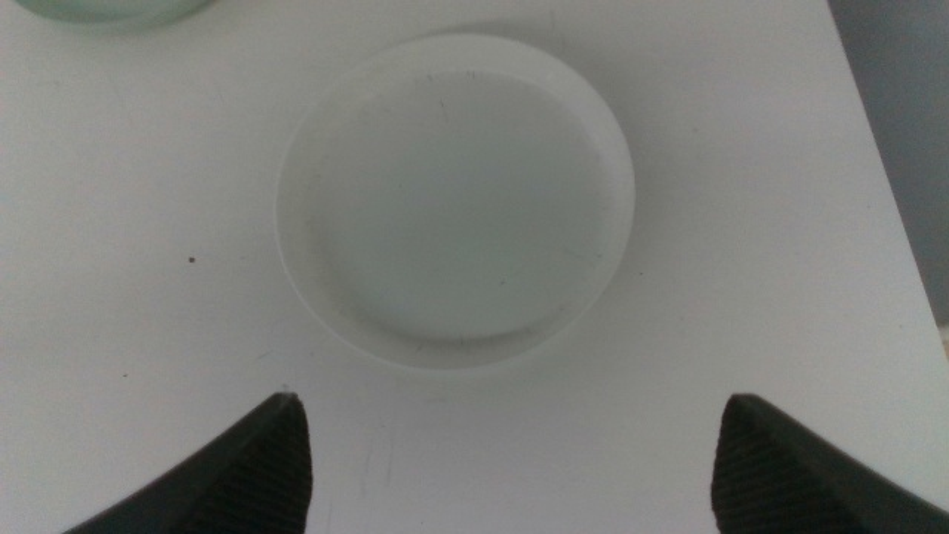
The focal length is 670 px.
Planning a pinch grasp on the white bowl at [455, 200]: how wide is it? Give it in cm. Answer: roughly 19 centimetres
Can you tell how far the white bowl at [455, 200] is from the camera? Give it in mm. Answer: 370 millimetres, roughly.
